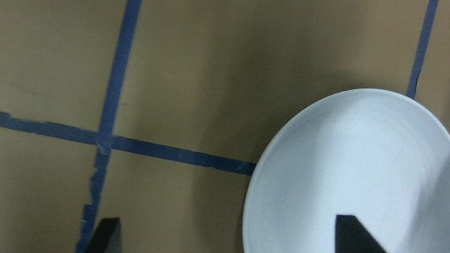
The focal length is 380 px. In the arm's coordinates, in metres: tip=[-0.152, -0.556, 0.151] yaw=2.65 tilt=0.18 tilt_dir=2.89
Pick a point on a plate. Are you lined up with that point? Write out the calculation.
Plate: at (365, 154)
Spot straight below the gripper: (179, 150)
Error right in the picture ≈ 0.164 m
Error up in the picture ≈ -0.011 m
Picture right, in the arm's axes = (cos(yaw), sin(yaw)) = (cos(2.65), sin(2.65)) = (-0.882, 0.472)
Picture up, in the arm's axes = (-sin(yaw), cos(yaw)) = (-0.472, -0.882)
Move = error right * picture right + error up * picture up = 0.164 * (-0.882, 0.472) + (-0.011) * (-0.472, -0.882) = (-0.139, 0.087) m
Goal = tip + move = (-0.152, -0.556) + (-0.139, 0.087) = (-0.291, -0.469) m
Length of the move = sqrt((-0.139)^2 + 0.087^2) = 0.164 m
Lined up (within 0.02 m)? 0.164 >= 0.02, so no
